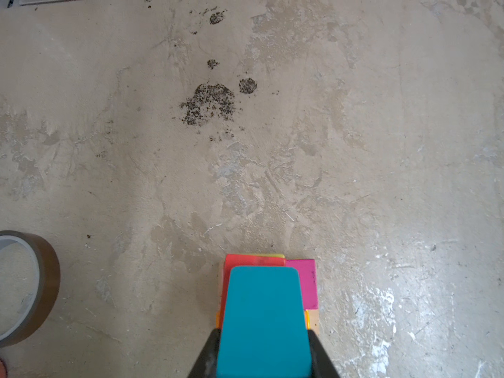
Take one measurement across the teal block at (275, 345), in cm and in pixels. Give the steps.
Physical size ≈ 3.0 cm
Endpoints: (220, 345), (309, 345)
Size in the image = 309 − 220 = 89 px
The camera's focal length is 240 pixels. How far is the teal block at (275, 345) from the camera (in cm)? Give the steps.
Depth = focal length × physical size ÷ size in the image = 240 × 3.0 ÷ 89 = 8.1 cm
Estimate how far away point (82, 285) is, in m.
0.210
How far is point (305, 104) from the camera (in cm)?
23.2
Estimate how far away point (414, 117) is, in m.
0.219
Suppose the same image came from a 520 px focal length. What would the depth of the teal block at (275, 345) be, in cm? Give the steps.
Depth = focal length × physical size ÷ size in the image = 520 × 3.0 ÷ 89 = 17.5 cm
